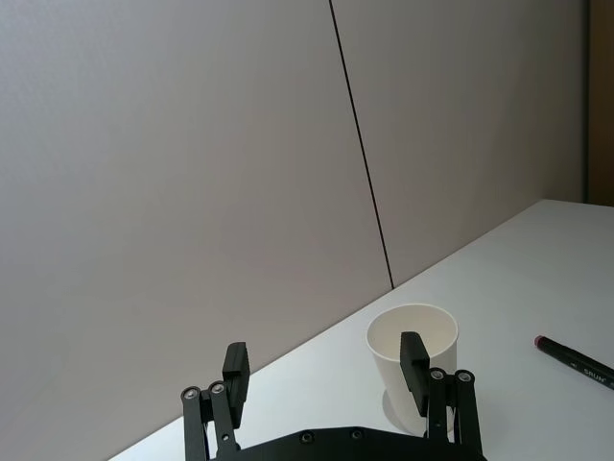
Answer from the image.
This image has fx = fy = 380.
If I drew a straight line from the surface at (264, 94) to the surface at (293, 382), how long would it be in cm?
~37.6cm

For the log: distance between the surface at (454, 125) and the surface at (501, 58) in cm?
~14.9cm

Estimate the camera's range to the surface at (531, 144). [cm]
~74.3cm

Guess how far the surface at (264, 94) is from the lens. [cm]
~48.1cm

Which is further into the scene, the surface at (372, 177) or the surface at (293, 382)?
the surface at (372, 177)

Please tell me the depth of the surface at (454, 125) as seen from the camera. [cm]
~64.3cm

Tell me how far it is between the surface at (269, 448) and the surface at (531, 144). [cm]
~80.2cm

